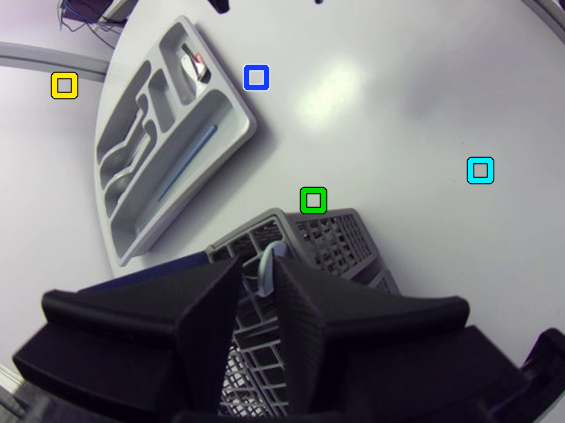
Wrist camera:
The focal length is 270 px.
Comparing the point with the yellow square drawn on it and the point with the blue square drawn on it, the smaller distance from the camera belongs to the point with the blue square drawn on it.
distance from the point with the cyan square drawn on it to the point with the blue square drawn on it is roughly 256 millimeters
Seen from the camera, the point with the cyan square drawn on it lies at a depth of 168 millimeters.
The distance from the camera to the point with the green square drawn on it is 255 millimeters.
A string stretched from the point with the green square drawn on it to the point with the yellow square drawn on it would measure 1139 millimeters.
